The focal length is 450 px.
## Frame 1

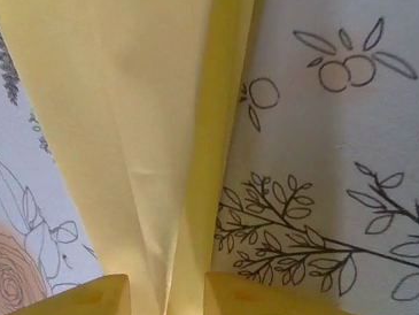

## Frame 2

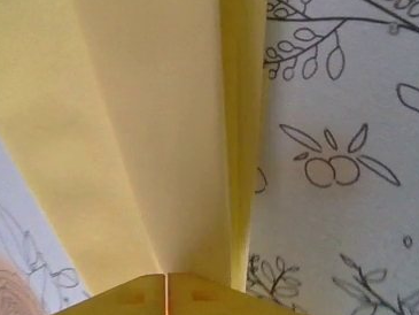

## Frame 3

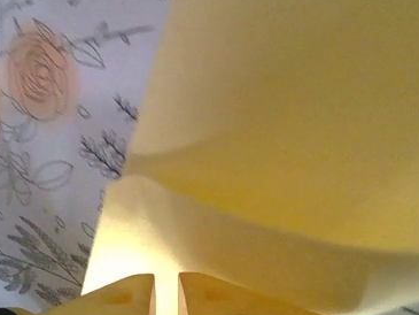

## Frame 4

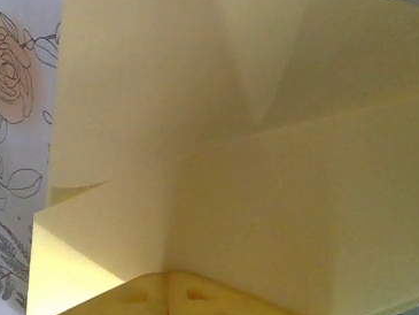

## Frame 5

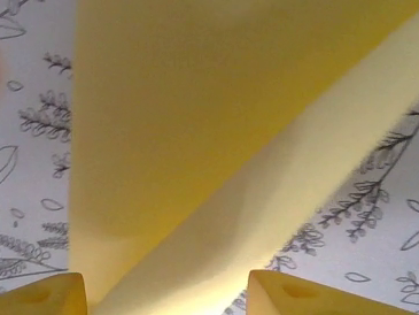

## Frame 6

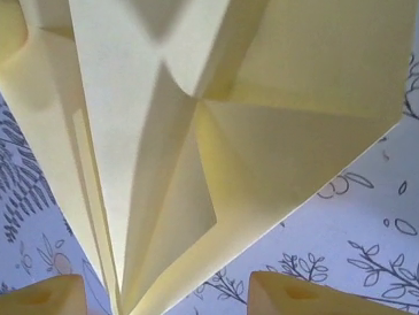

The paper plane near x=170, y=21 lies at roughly 0.106 metres from the camera.
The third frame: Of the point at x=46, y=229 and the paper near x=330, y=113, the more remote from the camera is the point at x=46, y=229.
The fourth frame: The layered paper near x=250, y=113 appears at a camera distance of 0.069 metres.
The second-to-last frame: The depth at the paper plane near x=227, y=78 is 0.109 metres.
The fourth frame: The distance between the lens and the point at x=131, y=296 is 0.081 metres.
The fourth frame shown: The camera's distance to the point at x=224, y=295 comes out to 0.081 metres.
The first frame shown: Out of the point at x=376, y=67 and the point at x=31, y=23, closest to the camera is the point at x=376, y=67.
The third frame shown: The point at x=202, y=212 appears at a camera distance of 0.101 metres.
